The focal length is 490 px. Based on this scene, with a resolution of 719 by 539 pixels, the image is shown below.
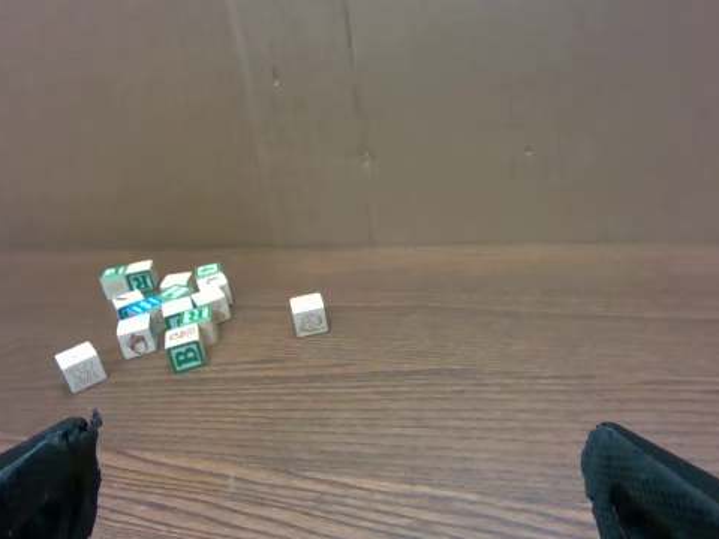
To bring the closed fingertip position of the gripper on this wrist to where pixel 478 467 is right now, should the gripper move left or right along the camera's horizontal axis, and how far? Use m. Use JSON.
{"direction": "right", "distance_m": 0.077}

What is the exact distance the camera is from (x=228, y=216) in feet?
2.29

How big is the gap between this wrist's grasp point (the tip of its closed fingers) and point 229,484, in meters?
0.26

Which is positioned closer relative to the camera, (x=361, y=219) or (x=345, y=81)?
(x=345, y=81)

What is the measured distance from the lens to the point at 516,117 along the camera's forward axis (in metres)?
0.54

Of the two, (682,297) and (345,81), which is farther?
(345,81)

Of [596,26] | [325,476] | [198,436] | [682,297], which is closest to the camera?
[325,476]

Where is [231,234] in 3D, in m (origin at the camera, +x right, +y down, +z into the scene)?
(-0.188, -0.052, 0.711)

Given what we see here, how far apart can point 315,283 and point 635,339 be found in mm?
331

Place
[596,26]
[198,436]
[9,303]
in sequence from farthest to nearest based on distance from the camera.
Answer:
[9,303], [596,26], [198,436]

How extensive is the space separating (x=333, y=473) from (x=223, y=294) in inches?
10.00

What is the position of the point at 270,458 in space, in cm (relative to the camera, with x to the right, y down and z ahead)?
(-6.2, 13.2, 33.7)

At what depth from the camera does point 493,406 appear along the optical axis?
1.170 ft

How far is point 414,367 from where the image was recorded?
410mm

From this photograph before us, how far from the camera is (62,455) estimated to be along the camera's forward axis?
0.270ft

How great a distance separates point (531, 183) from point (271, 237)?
354 mm

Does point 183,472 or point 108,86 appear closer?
point 183,472

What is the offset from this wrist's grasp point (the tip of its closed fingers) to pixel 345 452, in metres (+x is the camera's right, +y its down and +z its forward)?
(-0.008, 0.092, 0.240)

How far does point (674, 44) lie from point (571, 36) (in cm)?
9.7

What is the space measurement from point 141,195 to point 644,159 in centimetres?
67.0

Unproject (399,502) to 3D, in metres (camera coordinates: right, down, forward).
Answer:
(0.024, 0.141, 0.294)

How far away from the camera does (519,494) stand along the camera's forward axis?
0.948ft

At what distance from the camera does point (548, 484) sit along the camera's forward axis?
0.29 m

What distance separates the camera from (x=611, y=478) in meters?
0.09

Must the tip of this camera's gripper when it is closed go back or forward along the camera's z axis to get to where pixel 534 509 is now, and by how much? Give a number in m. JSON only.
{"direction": "forward", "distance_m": 0.184}

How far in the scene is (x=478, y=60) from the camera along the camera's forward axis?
52.7 centimetres

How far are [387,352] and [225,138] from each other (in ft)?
1.26
